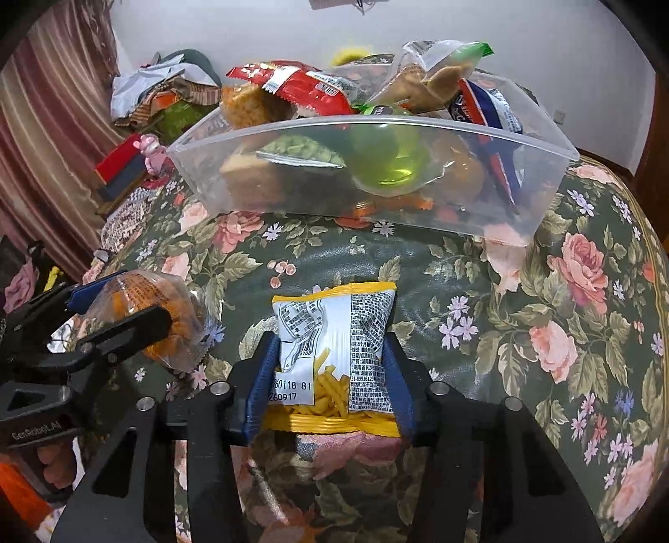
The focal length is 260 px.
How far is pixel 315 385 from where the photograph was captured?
3.78 inches

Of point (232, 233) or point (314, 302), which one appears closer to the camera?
point (314, 302)

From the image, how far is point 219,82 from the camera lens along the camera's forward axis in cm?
118.8

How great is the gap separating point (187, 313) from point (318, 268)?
79mm

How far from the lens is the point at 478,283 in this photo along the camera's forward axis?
0.416 ft

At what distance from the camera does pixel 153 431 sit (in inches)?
2.02

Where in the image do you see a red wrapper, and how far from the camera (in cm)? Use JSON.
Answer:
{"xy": [301, 87], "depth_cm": 12.7}

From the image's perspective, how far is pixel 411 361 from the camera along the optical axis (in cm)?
9.2

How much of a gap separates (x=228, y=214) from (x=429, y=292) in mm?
169

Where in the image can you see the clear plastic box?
(543, 166)

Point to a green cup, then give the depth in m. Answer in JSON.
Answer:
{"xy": [388, 158], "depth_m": 0.117}

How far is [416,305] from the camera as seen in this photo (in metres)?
0.129

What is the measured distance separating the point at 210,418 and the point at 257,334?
7.4 centimetres

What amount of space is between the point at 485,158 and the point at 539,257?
0.265 ft

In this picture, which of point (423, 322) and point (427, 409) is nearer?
point (427, 409)

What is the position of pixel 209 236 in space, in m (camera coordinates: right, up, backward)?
(-0.096, 0.033, -0.194)

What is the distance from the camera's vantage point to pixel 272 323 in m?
0.136

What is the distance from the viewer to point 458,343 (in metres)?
0.112

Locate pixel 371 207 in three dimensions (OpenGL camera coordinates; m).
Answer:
(0.027, 0.043, -0.152)
